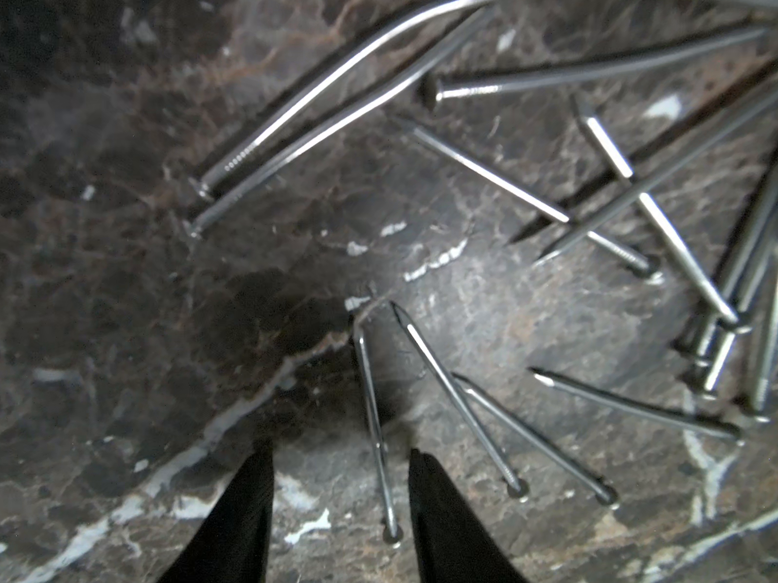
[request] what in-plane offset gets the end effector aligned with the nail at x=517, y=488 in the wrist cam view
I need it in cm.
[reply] It needs 5.7 centimeters right and 1.5 centimeters down.
